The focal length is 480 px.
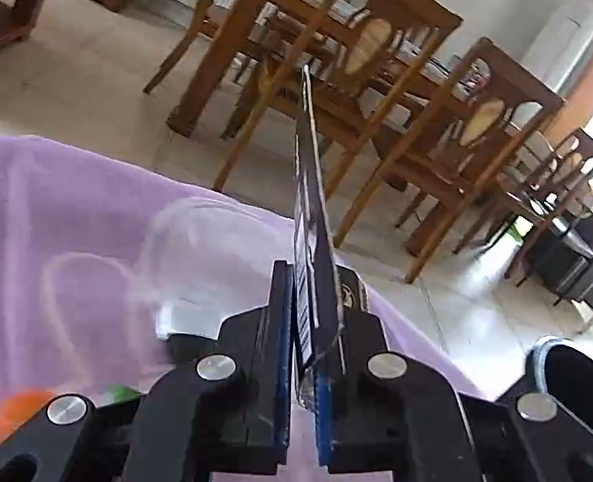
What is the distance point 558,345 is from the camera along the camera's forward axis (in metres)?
0.49

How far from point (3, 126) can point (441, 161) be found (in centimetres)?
167.2

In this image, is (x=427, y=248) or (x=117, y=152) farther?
(x=427, y=248)

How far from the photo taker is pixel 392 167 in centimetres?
185.1

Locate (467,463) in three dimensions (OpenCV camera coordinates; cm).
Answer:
(2.1, 2.8, 5.2)

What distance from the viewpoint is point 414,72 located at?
158.0 centimetres

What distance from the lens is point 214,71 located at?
6.120ft

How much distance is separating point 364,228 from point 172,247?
78.89 inches

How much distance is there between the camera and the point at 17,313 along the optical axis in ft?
0.68

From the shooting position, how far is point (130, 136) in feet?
5.76

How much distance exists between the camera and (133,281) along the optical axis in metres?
0.27

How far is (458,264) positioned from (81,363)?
8.466 ft

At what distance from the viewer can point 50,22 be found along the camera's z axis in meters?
2.07

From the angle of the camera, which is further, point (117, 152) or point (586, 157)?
point (586, 157)

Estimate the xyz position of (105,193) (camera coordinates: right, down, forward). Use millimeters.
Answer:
(-127, -28, 299)

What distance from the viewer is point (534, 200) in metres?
2.81

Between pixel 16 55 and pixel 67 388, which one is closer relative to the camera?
pixel 67 388

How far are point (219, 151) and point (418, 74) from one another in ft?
3.09

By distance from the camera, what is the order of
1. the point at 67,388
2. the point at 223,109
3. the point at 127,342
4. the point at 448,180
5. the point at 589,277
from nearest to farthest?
the point at 67,388, the point at 127,342, the point at 448,180, the point at 223,109, the point at 589,277

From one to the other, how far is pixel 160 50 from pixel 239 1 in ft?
3.42

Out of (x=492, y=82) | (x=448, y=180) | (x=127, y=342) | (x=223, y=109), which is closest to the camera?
(x=127, y=342)

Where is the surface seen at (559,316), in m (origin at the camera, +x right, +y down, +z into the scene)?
(1.766, 0.576, 2.893)

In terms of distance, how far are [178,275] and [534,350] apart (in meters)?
0.37
